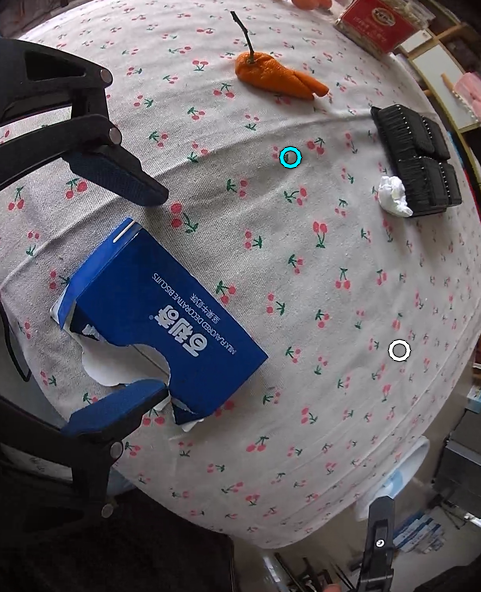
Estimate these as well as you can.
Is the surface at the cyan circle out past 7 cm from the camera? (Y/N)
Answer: Y.
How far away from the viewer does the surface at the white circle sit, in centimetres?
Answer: Maybe 18.0 cm.
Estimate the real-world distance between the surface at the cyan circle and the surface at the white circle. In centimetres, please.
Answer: Estimated: 18.5 cm.
